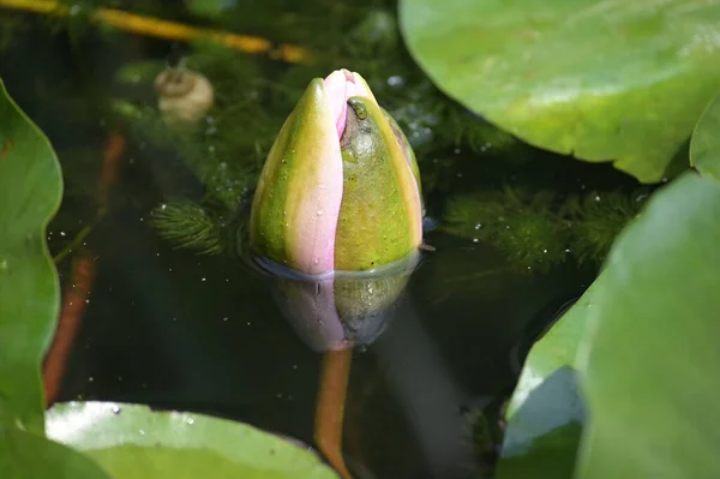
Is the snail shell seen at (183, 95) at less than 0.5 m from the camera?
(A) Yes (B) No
A
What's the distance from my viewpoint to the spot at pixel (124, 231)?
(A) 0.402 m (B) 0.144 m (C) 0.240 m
C
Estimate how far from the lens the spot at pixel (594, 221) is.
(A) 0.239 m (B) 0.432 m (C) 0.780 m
A
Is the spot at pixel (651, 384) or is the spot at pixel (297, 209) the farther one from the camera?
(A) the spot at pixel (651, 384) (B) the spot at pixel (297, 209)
B
